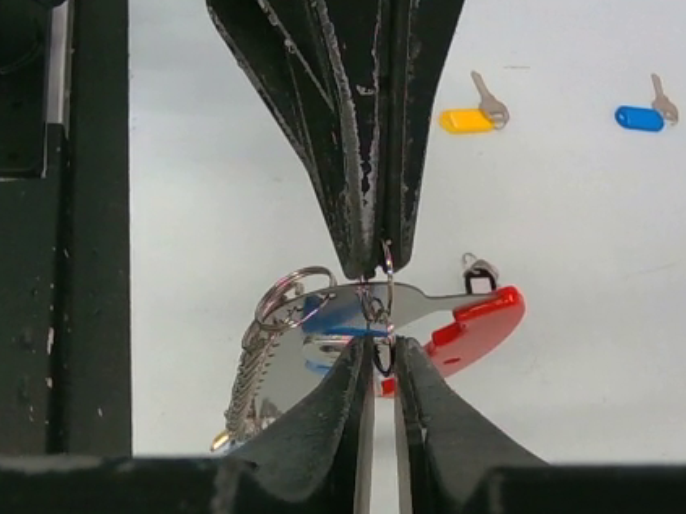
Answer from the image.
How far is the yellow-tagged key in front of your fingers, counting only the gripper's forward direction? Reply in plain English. Projected onto the approach axis, the distance from the fingertips to the yellow-tagged key comes to 13.0 inches.
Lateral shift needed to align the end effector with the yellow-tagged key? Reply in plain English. Lining my fingers up with the yellow-tagged key takes a sideways move of 2.2 inches right.
